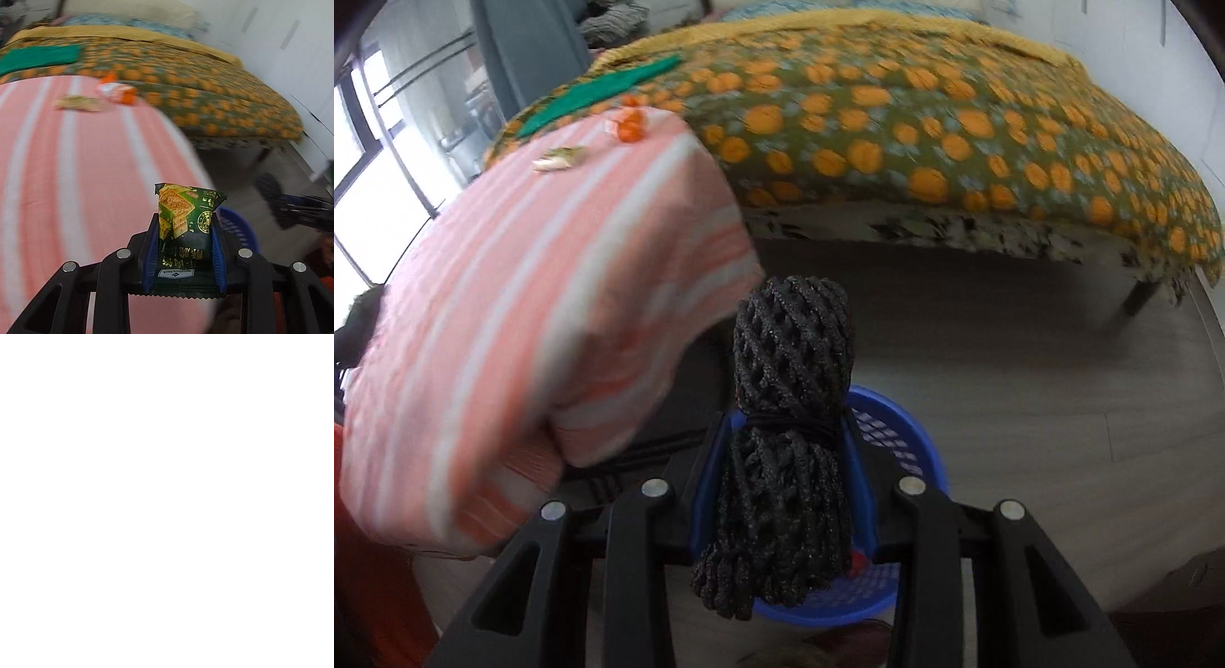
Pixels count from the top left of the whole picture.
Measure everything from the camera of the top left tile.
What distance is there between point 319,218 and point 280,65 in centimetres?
212.3

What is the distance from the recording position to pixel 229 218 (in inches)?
21.23

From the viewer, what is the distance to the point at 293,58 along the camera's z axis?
54.19 inches

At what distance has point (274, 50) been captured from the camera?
1556 millimetres

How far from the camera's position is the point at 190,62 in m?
0.83

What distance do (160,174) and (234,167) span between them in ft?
3.13

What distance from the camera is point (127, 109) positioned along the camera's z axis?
0.35 metres

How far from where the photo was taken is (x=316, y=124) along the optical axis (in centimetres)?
131.9

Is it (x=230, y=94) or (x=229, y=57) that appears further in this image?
(x=229, y=57)

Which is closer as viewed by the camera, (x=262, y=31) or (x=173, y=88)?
(x=173, y=88)

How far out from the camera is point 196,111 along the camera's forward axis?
59.7 cm

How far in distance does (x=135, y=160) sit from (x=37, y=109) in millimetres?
236

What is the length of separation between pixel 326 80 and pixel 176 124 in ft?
5.72

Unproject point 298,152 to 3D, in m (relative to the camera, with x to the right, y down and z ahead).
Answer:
(1.362, -0.176, 1.544)

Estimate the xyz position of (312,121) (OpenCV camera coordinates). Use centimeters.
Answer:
(142.7, -48.4, 134.9)

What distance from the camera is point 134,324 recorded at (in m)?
0.12

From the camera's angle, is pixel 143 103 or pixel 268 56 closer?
pixel 143 103
